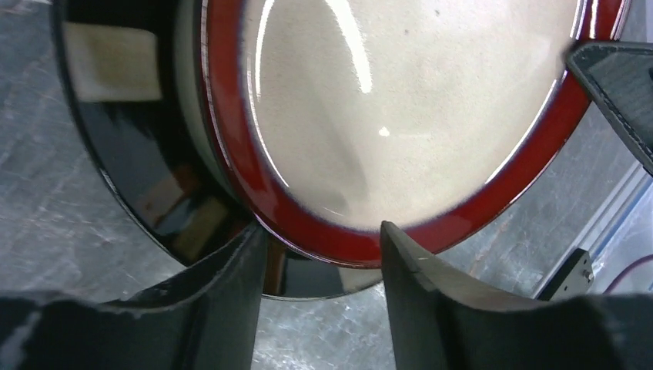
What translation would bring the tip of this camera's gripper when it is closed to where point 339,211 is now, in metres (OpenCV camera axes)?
(0.006, -0.007, 0.007)

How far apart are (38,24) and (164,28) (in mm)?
41

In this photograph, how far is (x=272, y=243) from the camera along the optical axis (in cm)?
15.0

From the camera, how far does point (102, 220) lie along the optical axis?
0.446ft

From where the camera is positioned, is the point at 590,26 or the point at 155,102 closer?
the point at 155,102

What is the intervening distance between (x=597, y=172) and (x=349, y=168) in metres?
0.343

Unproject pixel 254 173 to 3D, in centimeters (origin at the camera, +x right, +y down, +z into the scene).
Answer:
(-2.9, -0.5, 12.3)

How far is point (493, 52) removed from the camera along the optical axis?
0.164 meters

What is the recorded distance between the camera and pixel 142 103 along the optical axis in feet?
0.377

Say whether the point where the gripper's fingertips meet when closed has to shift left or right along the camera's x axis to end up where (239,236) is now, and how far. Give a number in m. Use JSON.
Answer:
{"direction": "left", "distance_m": 0.031}

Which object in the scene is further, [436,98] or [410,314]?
[436,98]

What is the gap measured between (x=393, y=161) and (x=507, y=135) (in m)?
0.075

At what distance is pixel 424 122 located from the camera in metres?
0.165

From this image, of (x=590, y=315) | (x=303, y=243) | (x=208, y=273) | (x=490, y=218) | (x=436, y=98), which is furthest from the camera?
(x=490, y=218)

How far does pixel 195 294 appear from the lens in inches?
2.80

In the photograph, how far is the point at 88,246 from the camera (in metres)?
0.136

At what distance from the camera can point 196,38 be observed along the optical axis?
9.9 centimetres

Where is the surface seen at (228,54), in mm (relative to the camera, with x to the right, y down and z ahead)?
(-33, -42, 105)

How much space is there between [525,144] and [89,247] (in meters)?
0.226

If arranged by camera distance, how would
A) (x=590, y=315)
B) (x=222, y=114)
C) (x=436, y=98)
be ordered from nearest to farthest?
1. (x=590, y=315)
2. (x=222, y=114)
3. (x=436, y=98)

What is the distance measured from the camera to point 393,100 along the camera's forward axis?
15.4 centimetres

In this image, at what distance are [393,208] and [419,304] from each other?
0.286 ft

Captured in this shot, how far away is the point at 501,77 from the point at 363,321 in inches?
6.87

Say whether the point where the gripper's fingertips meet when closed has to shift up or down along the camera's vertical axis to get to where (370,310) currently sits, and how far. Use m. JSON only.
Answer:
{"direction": "down", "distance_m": 0.068}

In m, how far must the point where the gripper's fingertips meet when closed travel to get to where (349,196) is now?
0.019

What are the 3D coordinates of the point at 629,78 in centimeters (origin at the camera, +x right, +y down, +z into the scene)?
(14.8, -5.4, 16.4)
